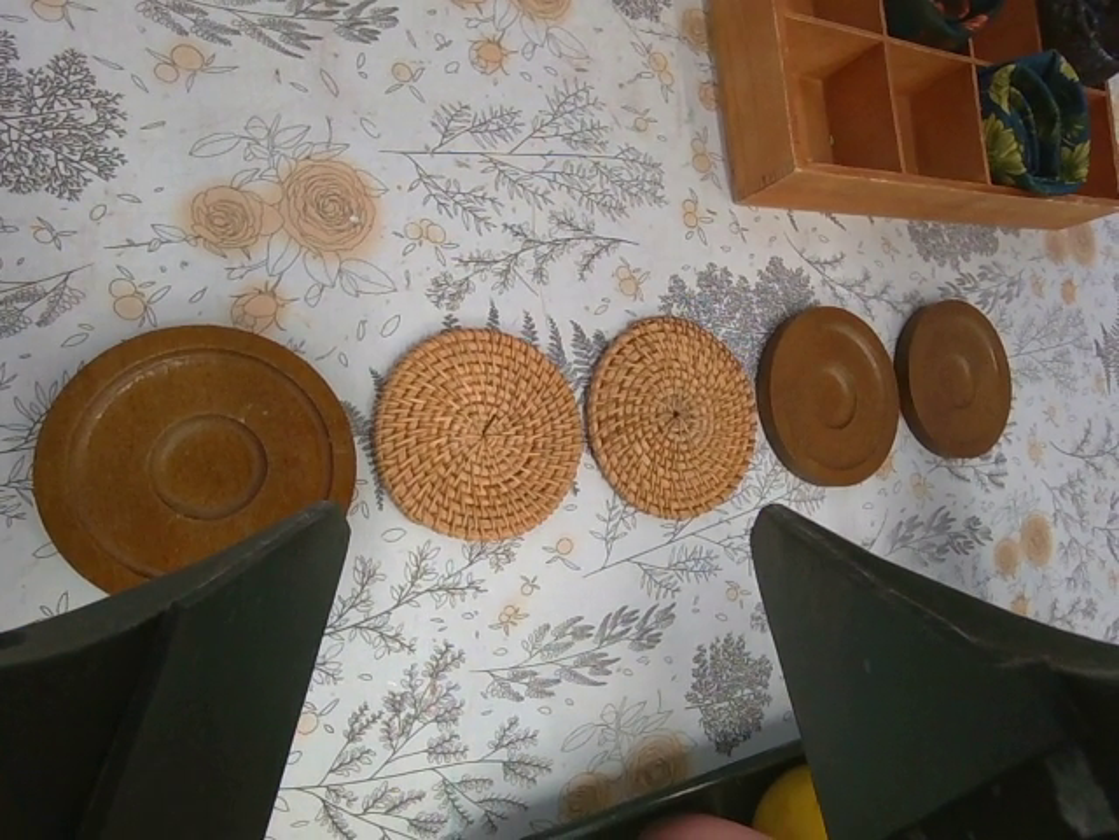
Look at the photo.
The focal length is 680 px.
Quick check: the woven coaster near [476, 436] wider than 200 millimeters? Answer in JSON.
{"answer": false}
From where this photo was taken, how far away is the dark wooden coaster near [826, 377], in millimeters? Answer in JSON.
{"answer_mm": 411}
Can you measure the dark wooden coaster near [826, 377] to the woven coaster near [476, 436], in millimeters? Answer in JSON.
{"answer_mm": 226}
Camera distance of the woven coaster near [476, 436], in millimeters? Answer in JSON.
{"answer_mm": 309}
